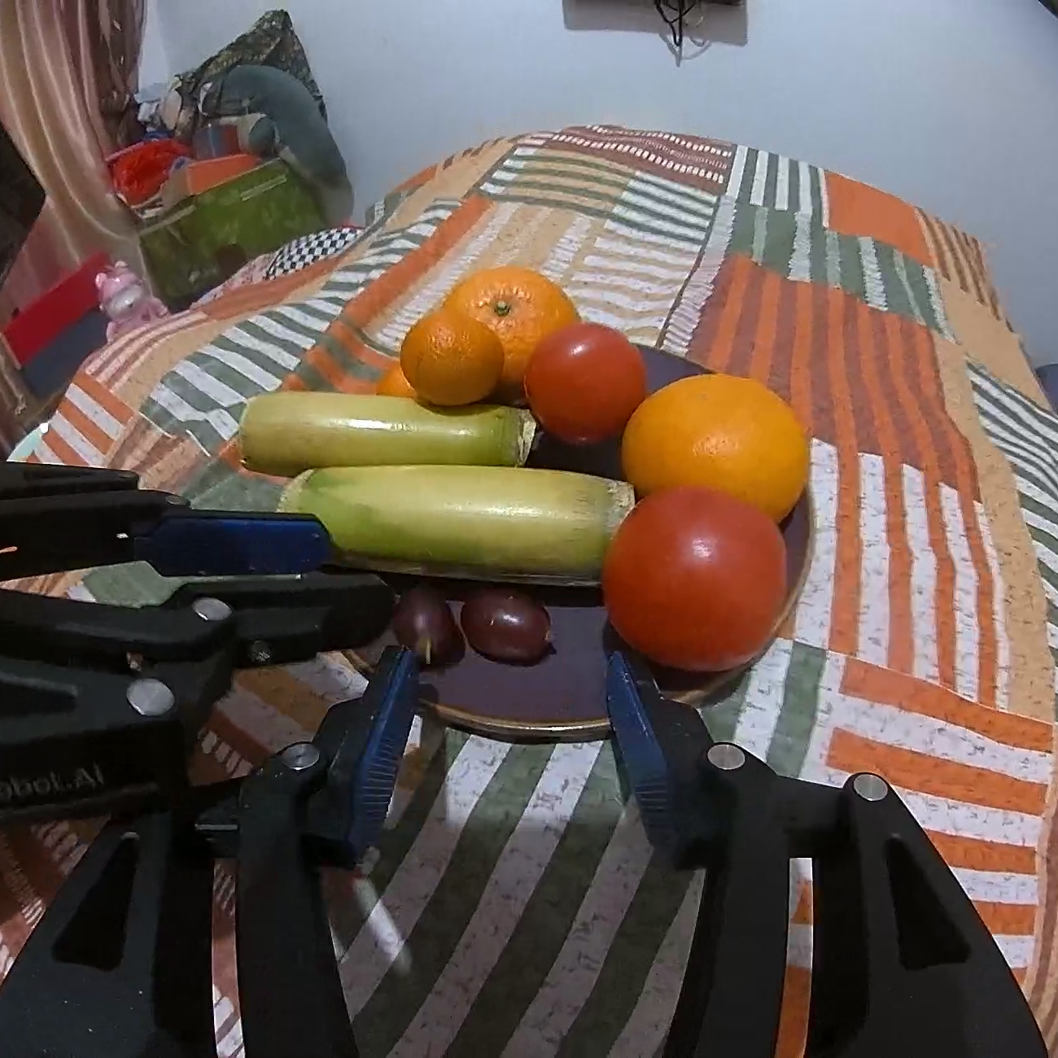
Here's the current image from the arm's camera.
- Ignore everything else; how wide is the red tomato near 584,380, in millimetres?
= 41
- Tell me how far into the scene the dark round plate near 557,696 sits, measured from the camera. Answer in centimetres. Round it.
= 13
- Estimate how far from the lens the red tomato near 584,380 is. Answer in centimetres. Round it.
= 16
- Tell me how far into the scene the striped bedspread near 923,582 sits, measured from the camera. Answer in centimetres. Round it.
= 14
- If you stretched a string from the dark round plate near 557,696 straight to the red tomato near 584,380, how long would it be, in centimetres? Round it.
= 10
